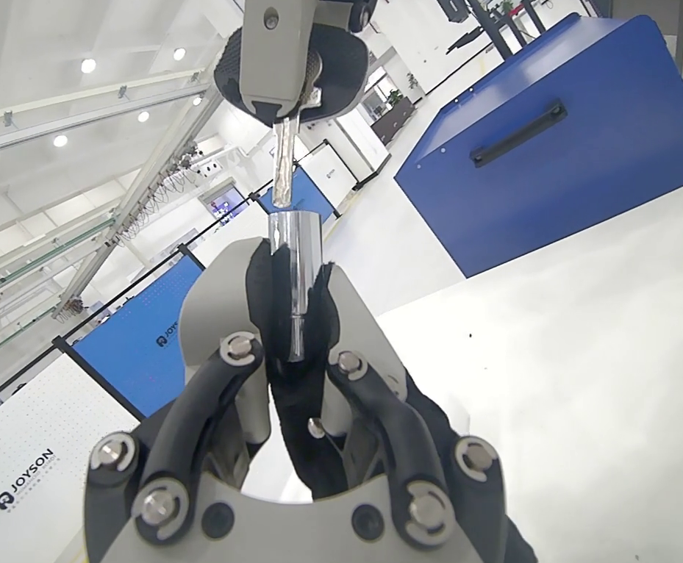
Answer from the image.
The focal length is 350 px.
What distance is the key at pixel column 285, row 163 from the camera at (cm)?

13.0 centimeters

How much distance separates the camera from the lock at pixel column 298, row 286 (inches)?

4.5 inches

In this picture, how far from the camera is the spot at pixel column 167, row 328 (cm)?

296.1 centimeters

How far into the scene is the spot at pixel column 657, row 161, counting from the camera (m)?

0.522 meters

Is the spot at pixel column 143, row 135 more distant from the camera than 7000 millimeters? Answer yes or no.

no

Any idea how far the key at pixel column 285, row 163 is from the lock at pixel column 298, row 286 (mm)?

49 millimeters

